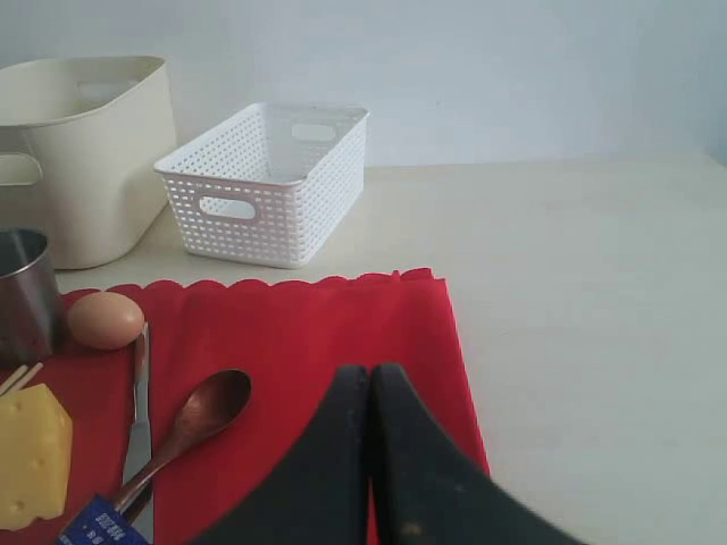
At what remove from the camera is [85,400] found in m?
0.379

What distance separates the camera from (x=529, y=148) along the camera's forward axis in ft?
2.296

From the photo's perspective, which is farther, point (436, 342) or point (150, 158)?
point (150, 158)

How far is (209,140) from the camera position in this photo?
0.564 metres

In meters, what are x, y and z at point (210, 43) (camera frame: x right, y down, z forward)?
(-0.170, -0.233, 0.637)

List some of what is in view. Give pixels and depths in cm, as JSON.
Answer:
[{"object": "dark wooden spoon", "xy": [210, 402], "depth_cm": 36.1}]

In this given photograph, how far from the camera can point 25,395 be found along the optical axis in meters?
0.322

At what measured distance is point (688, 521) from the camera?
0.296m

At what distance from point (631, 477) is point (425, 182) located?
16.14 inches

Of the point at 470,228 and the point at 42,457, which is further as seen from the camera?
the point at 470,228

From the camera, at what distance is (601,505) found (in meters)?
0.306

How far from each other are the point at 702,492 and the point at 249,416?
0.869ft

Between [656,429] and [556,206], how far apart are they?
299 mm

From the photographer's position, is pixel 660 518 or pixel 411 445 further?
pixel 660 518

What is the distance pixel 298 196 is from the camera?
18.36 inches

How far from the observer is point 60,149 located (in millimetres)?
455

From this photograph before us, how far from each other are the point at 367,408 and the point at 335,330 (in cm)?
32.7

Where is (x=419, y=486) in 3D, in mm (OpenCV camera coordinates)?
(8, 31, 73)
